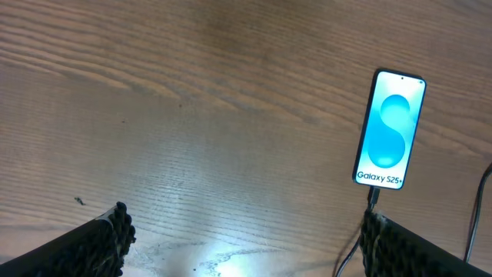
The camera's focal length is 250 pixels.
> What is the maximum extent of the phone located at column 395, row 102?
158 millimetres
